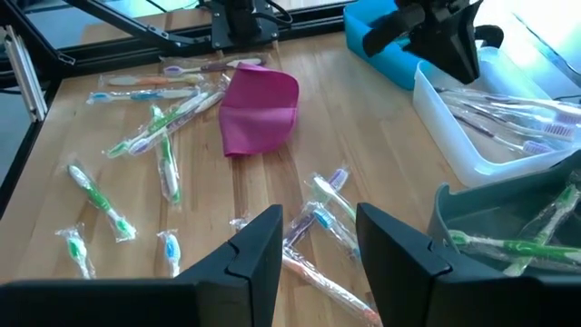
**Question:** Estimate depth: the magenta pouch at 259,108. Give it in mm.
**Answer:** Somewhere near 448 millimeters.

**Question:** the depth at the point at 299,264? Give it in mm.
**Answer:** It's roughly 324 millimeters from the lens.

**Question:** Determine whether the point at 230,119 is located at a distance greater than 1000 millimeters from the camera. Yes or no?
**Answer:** No

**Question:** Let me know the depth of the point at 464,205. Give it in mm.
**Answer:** 326 millimeters, roughly.

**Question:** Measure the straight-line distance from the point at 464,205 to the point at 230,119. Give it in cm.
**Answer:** Roughly 32.5 centimeters in a straight line.

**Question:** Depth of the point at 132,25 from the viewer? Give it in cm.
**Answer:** Approximately 50.0 centimeters.

